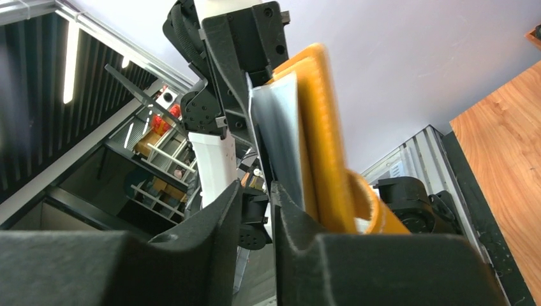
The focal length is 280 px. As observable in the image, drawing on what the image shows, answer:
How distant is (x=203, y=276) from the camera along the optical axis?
0.07m

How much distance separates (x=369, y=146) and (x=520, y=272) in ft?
1.40

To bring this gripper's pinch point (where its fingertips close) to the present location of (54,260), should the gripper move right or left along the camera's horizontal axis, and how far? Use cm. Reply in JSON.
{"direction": "left", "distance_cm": 1.9}

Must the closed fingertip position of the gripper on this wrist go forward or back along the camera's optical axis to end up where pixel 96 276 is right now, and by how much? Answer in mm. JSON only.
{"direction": "back", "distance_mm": 116}

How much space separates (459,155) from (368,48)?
28.9 centimetres

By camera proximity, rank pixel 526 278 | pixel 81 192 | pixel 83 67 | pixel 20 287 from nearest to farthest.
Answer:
pixel 20 287 < pixel 526 278 < pixel 83 67 < pixel 81 192

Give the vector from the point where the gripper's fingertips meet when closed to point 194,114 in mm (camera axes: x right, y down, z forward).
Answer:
(-88, -67, 200)

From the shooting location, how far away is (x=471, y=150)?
0.51m

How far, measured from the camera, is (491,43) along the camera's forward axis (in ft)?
1.72

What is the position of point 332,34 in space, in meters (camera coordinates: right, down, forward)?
(0.138, -0.248, 0.581)

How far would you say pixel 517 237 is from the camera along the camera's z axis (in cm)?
37.0

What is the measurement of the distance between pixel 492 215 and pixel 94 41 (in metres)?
3.70

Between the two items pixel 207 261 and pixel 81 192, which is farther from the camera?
pixel 81 192

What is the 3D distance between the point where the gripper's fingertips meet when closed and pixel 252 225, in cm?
33.7

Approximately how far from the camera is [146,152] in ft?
14.08

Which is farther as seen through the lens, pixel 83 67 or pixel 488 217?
pixel 83 67

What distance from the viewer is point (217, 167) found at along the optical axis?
40.7 cm

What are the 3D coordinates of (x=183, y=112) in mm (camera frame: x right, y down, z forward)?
(-109, -50, 352)

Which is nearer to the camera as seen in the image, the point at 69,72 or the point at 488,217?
the point at 488,217

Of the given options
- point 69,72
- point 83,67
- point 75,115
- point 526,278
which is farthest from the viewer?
point 75,115

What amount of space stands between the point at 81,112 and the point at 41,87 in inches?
38.37

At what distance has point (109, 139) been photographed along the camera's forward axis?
4.23 metres

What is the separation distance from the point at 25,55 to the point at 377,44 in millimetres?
2925

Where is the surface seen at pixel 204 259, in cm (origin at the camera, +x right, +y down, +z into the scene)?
(-1.7, 2.9, 7.3)

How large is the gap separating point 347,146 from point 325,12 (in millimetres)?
349

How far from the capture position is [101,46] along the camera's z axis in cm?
318.6

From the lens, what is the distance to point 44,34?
2361 mm
